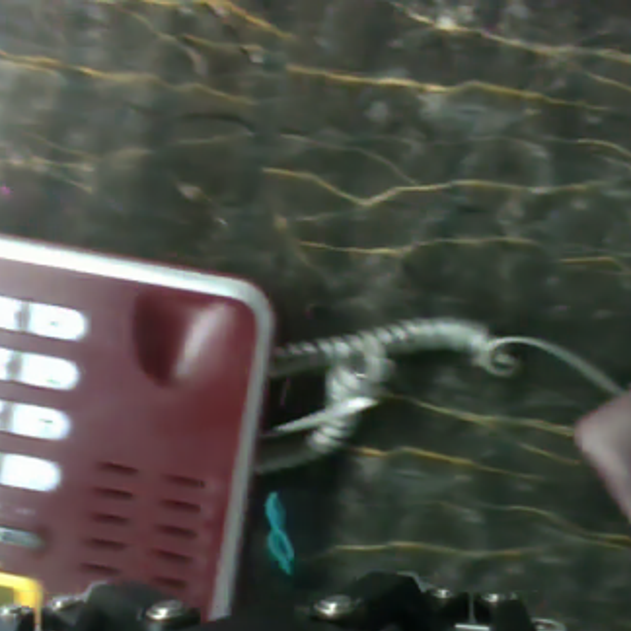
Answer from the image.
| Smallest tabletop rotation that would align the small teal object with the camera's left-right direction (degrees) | 76 |
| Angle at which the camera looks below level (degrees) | 89 |
